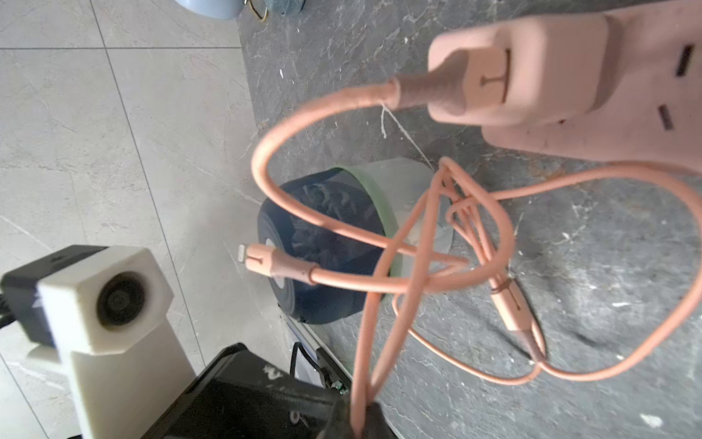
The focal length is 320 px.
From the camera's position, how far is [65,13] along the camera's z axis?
0.46 metres

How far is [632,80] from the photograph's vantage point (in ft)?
0.33

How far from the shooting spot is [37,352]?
0.12m

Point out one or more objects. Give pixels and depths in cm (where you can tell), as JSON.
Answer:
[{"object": "doubled pink cable", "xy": [415, 224]}, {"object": "pink adapter", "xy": [529, 72], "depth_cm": 8.4}, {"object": "navy blue grinder", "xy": [332, 199], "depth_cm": 17.6}]

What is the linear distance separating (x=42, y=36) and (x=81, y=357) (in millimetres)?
544

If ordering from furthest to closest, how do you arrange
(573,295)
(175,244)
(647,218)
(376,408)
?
(175,244)
(573,295)
(647,218)
(376,408)

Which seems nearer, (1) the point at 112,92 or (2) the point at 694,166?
(2) the point at 694,166

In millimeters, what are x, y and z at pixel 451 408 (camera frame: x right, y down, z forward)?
(87, 152, 266)

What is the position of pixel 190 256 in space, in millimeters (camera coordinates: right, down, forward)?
(-299, 66, 606)

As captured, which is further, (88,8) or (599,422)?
(88,8)

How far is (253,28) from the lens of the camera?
0.44 meters

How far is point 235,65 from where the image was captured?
58.2 cm

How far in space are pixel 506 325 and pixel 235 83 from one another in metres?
0.58

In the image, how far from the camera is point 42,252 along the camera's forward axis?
49.9 centimetres

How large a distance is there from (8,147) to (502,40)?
0.64 m

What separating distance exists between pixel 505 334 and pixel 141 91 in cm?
59.4

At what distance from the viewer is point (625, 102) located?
10.2cm

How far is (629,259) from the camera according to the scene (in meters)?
0.13
